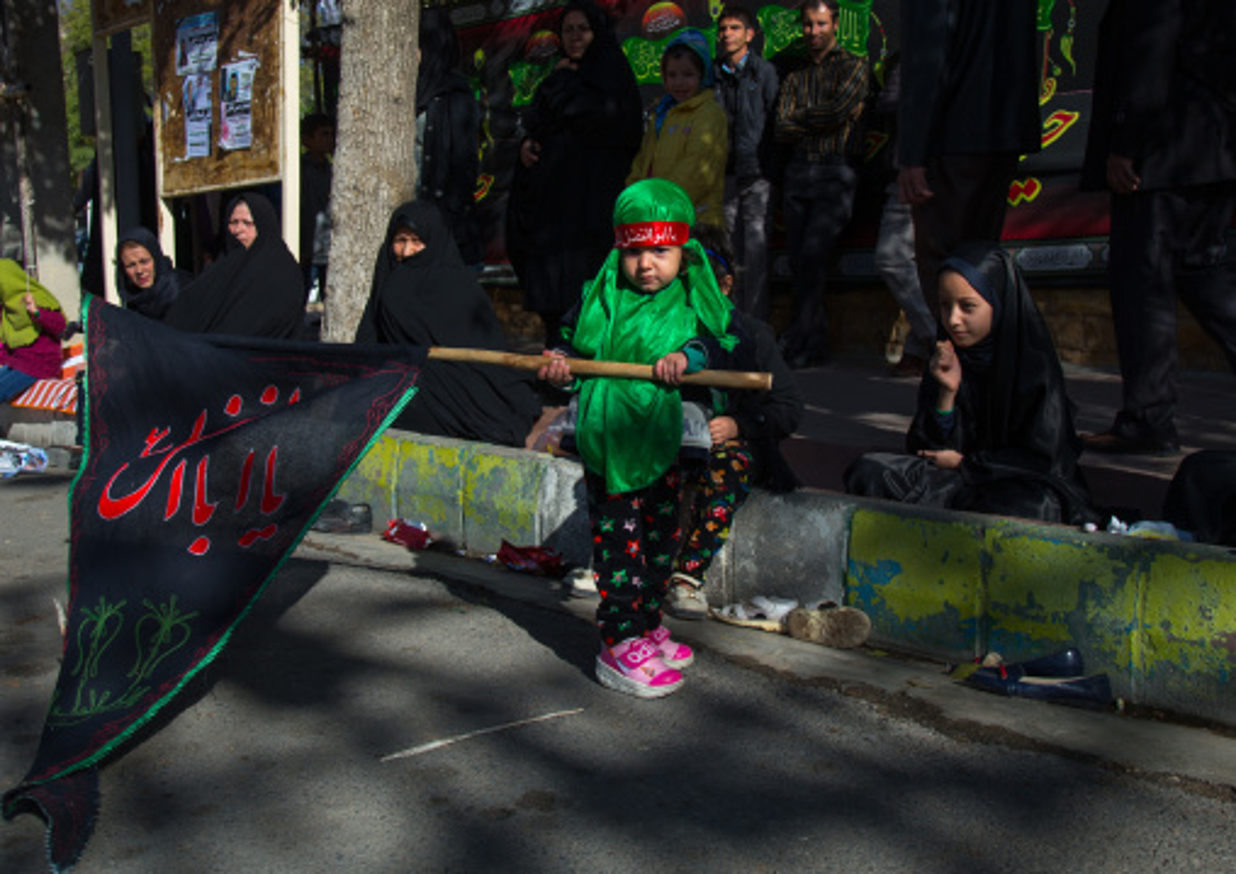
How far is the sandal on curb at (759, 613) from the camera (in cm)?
435.5
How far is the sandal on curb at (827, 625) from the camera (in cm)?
410.2
